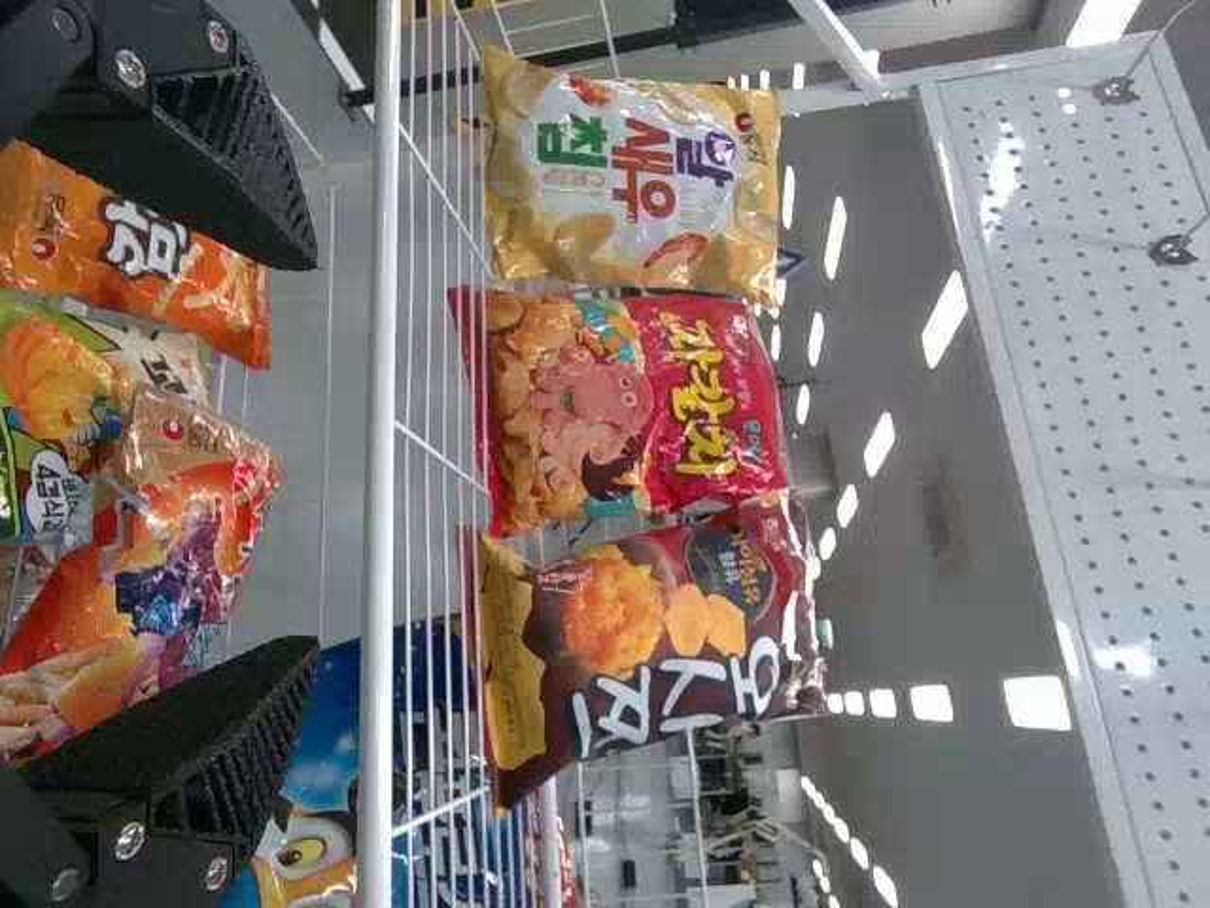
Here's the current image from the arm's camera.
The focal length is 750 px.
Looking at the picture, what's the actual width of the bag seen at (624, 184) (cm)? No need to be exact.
My estimate is 15 centimeters.
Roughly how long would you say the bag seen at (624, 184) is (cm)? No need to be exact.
Probably 22 centimeters.
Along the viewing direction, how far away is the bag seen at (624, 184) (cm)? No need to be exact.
Roughly 54 centimeters.
